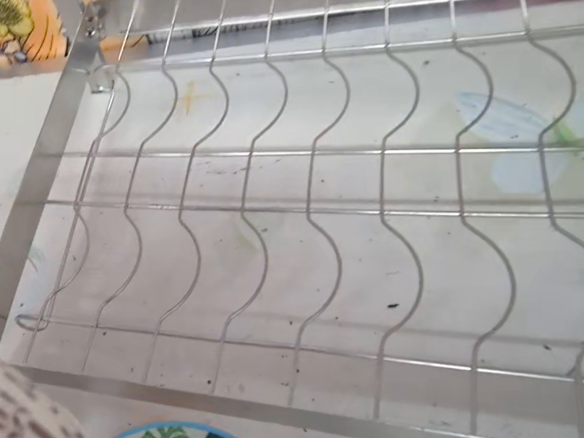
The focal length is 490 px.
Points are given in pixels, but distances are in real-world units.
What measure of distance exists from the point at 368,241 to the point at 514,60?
163mm

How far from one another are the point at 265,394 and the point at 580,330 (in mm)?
160

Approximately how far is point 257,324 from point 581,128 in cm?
22.2

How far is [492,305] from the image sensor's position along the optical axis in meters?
0.31

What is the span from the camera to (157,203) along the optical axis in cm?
35.5

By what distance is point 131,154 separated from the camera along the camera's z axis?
0.38m

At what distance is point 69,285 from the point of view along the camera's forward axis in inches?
12.61

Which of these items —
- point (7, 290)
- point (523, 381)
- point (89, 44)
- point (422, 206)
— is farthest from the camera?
point (89, 44)

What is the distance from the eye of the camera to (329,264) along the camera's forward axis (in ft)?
1.06

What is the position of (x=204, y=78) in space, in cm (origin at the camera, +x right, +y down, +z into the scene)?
(-7.5, -10.8, 42.6)

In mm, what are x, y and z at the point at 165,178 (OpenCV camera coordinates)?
(-96, -29, 369)

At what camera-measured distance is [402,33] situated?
0.43 meters

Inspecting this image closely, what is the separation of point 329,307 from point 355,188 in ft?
0.27

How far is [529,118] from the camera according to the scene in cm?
37.9

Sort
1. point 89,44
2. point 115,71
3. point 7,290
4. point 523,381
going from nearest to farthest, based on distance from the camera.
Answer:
point 7,290
point 523,381
point 89,44
point 115,71

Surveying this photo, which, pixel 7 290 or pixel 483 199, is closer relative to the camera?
pixel 7 290

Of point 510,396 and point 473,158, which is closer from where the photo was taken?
point 510,396

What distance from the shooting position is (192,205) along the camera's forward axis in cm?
34.6

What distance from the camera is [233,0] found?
0.40m

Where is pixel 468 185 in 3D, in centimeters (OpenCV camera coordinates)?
(10.0, -1.5, 35.1)

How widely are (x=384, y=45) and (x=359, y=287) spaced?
0.612 ft

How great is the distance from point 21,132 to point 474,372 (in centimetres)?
38.9

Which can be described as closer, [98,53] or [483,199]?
[483,199]
